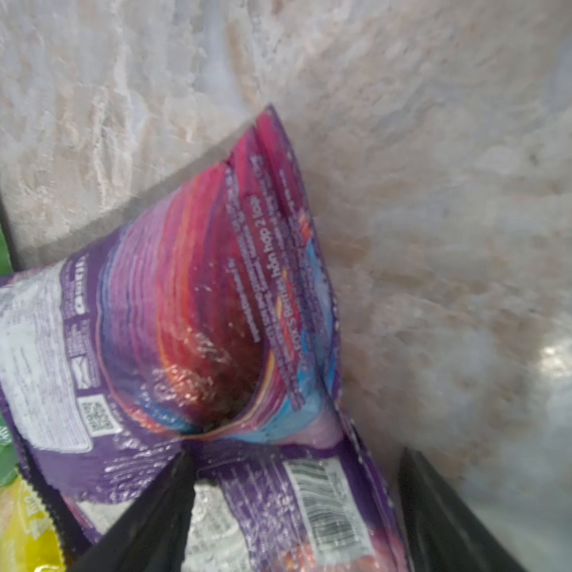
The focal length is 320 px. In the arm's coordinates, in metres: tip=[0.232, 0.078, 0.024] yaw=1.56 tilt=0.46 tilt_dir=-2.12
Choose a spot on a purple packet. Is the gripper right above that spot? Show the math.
Purple packet: at (171, 317)
Going straight down, the gripper lands at: (294, 468)
Offset right in the image ≈ -0.024 m
Offset up in the image ≈ 0.046 m
Image right, in the arm's axes = (cos(yaw), sin(yaw)) = (cos(1.56), sin(1.56)) = (0.011, 1.000)
Image up, in the arm's axes = (-sin(yaw), cos(yaw)) = (-1.000, 0.011)
Move = offset right × image right + offset up × image up = -0.024 × (0.011, 1.000) + 0.046 × (-1.000, 0.011) = (-0.046, -0.023) m
Target = tip + move = (0.232, 0.078) + (-0.046, -0.023) = (0.186, 0.055) m
Distance to move = √((-0.046)² + (-0.023)²) = 0.051 m
Lined up (within 0.02 m)? 0.051 ≥ 0.02, so no
